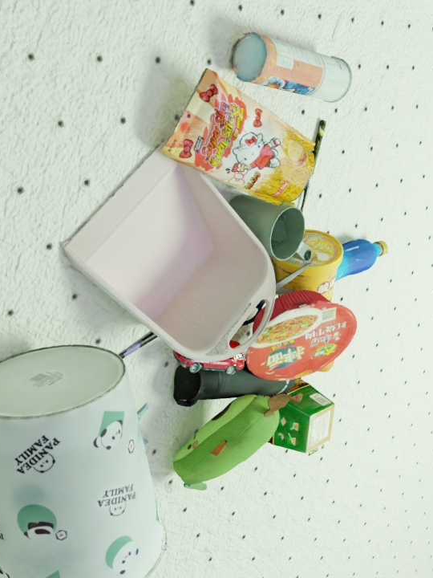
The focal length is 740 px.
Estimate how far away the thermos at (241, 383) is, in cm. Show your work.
Opposite edges: (173, 381), (291, 388)
Real span parallel to the image plane ≈ 20.0 cm
Span in the image = √((291 − 173)² + (388 − 381)²) = 118 px
Distance = focal length × real span ÷ span in the image = 740 × 20.0 ÷ 118 = 125.4 cm
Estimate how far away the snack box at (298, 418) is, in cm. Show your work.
Opposite edges: (311, 385), (291, 450)
Real span parallel to the image plane ≈ 12.7 cm
Span in the image = √((311 − 291)² + (450 − 385)²) = 68 px
Distance = focal length × real span ÷ span in the image = 740 × 12.7 ÷ 68 = 138.2 cm
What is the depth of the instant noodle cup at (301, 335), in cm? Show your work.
Opposite edges: (321, 294), (273, 380)
Real span parallel to the image plane ≈ 16.2 cm
Span in the image = √((321 − 273)² + (380 − 294)²) = 98 px
Distance = focal length × real span ÷ span in the image = 740 × 16.2 ÷ 98 = 122.3 cm
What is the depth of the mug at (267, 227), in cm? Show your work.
Opposite edges: (239, 194), (289, 258)
Real span parallel to the image plane ≈ 12.7 cm
Span in the image = √((289 − 239)² + (258 − 194)²) = 81 px
Distance = focal length × real span ÷ span in the image = 740 × 12.7 ÷ 81 = 116.0 cm
